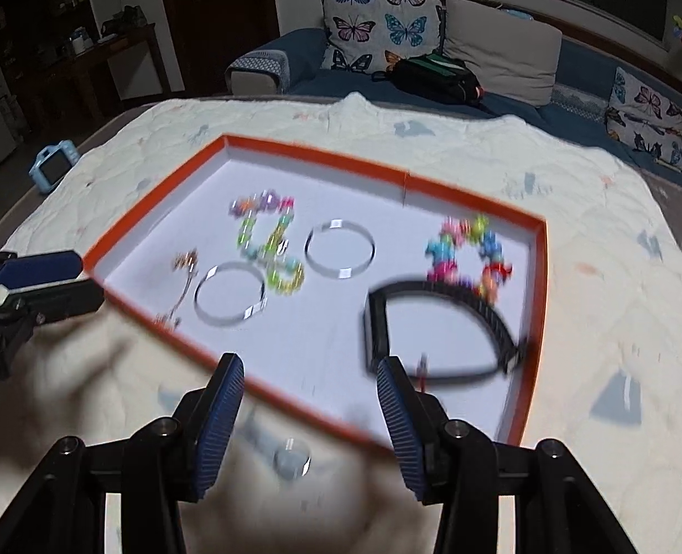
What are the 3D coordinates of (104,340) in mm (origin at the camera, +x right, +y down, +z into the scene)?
(-161, 45, 190)

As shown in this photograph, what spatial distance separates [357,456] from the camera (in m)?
0.154

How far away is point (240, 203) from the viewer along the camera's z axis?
10.30 inches

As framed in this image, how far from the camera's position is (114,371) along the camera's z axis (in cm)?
17.6

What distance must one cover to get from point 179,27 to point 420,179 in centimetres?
254.6

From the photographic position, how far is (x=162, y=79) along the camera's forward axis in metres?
2.088

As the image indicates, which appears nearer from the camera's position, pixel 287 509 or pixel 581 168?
pixel 287 509

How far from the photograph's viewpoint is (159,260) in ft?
0.770

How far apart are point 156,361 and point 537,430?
22.8cm

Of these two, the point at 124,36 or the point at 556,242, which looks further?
the point at 124,36

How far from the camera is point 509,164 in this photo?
31.0 cm

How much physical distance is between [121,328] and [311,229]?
157 mm

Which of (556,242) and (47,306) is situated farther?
(556,242)

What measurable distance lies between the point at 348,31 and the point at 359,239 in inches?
64.37

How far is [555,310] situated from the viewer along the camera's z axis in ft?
0.664

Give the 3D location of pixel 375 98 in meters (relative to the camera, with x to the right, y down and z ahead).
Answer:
(0.154, -0.717, 1.231)

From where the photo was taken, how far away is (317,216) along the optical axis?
0.262 metres

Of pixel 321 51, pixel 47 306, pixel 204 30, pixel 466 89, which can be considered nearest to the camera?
pixel 47 306

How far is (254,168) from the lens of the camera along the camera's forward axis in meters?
0.306

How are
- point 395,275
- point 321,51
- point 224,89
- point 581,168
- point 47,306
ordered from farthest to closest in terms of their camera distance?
point 224,89
point 321,51
point 581,168
point 395,275
point 47,306

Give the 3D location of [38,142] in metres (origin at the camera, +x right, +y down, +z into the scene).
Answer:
(-3.240, -1.482, 2.371)

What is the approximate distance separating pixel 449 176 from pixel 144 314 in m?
0.275

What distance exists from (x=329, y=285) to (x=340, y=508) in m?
0.135
